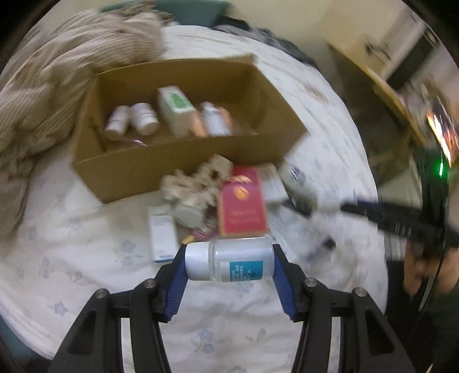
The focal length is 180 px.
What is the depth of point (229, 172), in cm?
19.6
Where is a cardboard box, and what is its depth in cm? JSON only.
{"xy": [117, 171], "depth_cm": 14.1}
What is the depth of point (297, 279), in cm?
7.7
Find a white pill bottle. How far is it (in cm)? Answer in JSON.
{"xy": [238, 259], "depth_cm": 9.7}
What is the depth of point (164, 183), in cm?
18.2
